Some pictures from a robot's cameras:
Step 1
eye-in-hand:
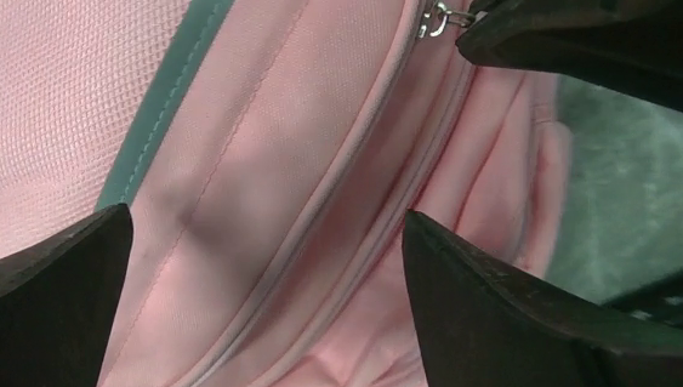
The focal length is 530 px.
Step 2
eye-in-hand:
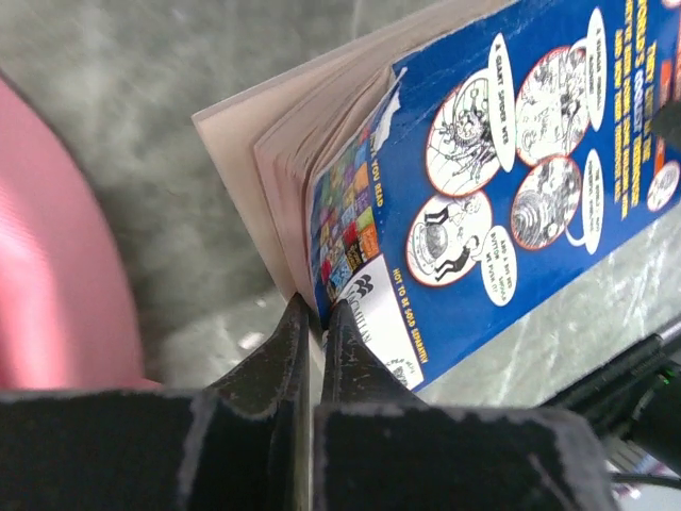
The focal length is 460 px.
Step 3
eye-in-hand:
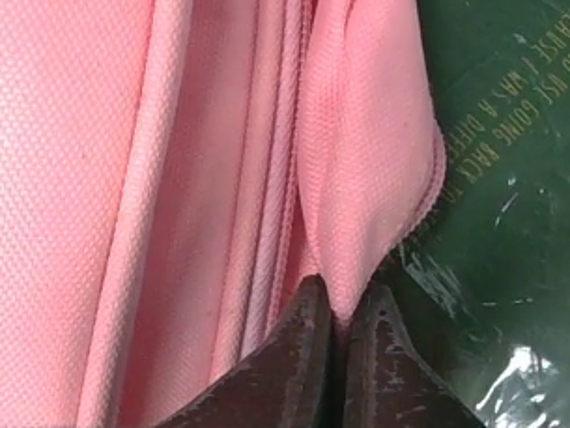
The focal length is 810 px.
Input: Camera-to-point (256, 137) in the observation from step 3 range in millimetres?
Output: 162
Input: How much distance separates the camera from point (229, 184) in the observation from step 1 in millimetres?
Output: 162
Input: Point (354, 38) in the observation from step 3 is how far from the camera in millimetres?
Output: 146
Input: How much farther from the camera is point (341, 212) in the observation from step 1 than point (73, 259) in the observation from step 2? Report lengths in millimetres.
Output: 90
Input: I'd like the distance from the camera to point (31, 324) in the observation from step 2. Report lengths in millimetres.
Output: 92
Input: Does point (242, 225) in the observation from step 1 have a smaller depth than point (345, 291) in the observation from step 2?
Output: No.
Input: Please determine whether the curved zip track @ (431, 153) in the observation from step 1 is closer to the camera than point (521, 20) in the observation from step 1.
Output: No.
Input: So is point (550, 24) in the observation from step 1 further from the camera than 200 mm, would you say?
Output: No.
